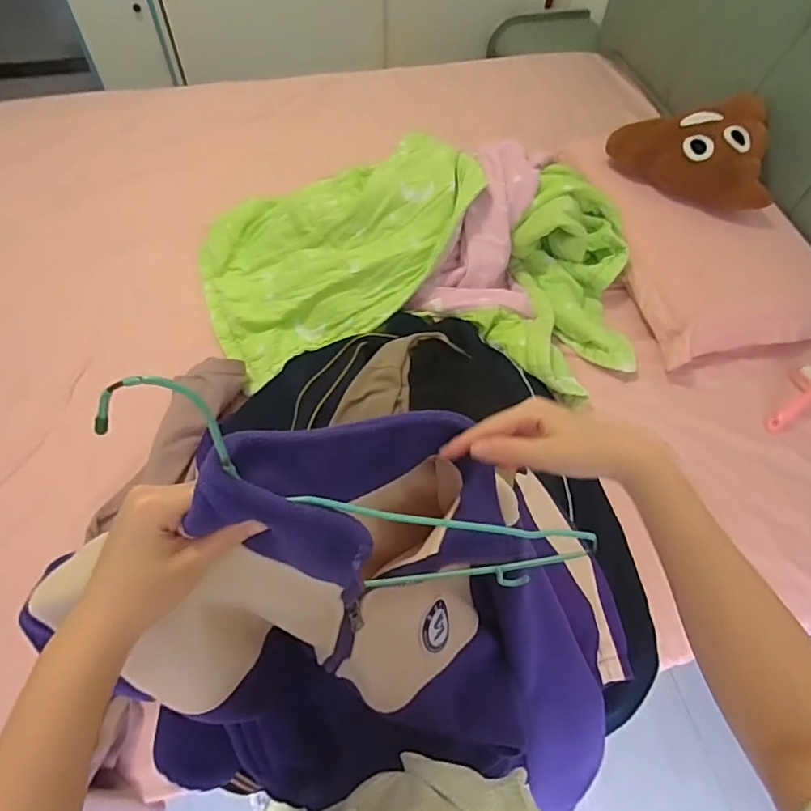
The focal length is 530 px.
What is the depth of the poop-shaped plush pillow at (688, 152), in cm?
119.6
